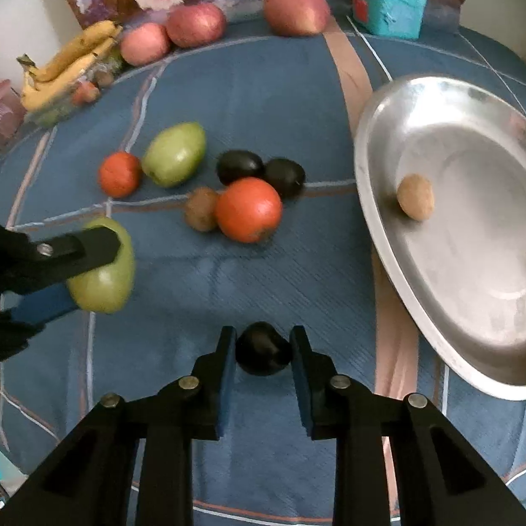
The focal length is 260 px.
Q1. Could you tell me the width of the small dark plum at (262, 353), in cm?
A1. 2.6 centimeters

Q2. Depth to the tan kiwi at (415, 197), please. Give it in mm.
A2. 123 millimeters

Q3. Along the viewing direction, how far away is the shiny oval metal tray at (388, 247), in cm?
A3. 10.6 centimeters

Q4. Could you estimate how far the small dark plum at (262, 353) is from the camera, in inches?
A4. 4.5 inches

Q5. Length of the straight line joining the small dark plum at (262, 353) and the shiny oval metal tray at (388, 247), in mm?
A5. 75 millimeters

